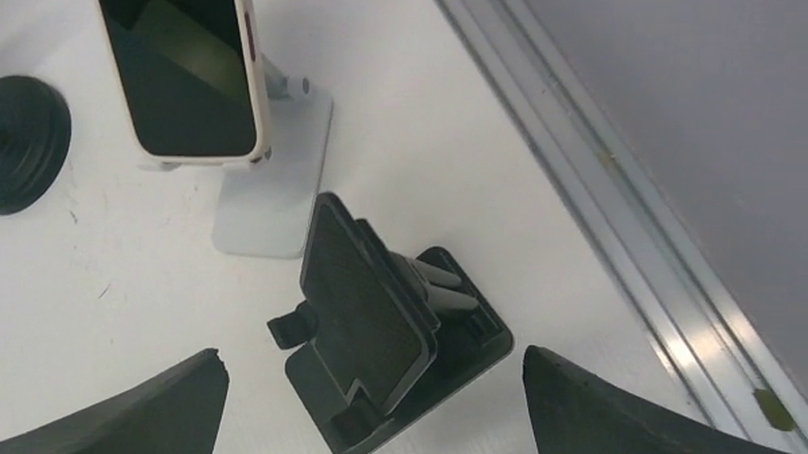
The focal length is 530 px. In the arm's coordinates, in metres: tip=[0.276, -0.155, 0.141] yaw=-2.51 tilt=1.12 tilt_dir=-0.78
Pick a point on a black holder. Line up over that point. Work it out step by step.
Black holder: pixel (394, 331)
Where the gripper would land: (404, 368)
Gap right in the picture ≈ -0.001 m
Gap up in the picture ≈ 0.012 m
Picture right, in the arm's axes = (cos(yaw), sin(yaw)) = (cos(-2.51), sin(-2.51)) = (-0.807, -0.590)
Picture up, in the arm's axes = (-sin(yaw), cos(yaw)) = (0.590, -0.807)
Move = gap right * picture right + gap up * picture up = -0.001 * (-0.807, -0.590) + 0.012 * (0.590, -0.807) = (0.008, -0.009) m
Target = tip + move = (0.276, -0.155) + (0.008, -0.009) = (0.284, -0.164) m
Distance to move = sqrt(0.008^2 + (-0.009)^2) = 0.012 m
Lined up already (within 0.02 m)? 0.012 < 0.02, so yes
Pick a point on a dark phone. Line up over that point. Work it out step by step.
Dark phone: pixel (172, 28)
Where the gripper would land: (404, 368)
Gap right in the picture ≈ -0.101 m
Gap up in the picture ≈ 0.151 m
Picture right, in the arm's axes = (cos(yaw), sin(yaw)) = (cos(-2.51), sin(-2.51)) = (-0.807, -0.590)
Picture up, in the arm's axes = (-sin(yaw), cos(yaw)) = (0.590, -0.807)
Move = gap right * picture right + gap up * picture up = -0.101 * (-0.807, -0.590) + 0.151 * (0.590, -0.807) = (0.171, -0.062) m
Target = tip + move = (0.276, -0.155) + (0.171, -0.062) = (0.447, -0.217) m
Distance to move = sqrt(0.171^2 + (-0.062)^2) = 0.182 m
Lined up already (within 0.02 m)? 0.182 >= 0.02, so no
